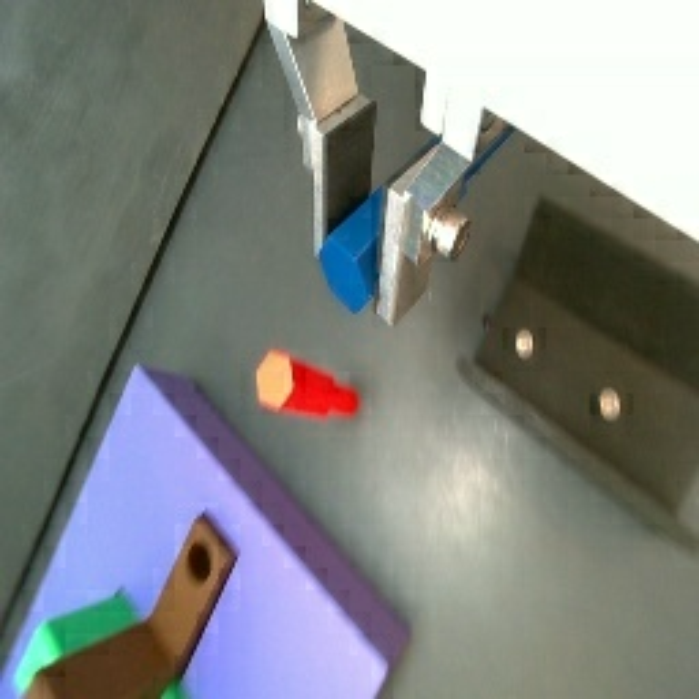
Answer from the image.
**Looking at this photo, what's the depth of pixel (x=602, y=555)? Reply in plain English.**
I'd estimate 237mm.

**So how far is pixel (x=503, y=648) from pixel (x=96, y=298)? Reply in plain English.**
It comes to 374mm.

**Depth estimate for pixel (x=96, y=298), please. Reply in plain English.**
Close to 374mm.

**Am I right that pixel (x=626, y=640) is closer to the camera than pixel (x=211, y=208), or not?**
yep

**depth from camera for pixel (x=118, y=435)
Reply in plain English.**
Maybe 311mm.

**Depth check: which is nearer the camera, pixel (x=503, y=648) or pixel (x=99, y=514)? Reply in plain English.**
pixel (x=503, y=648)

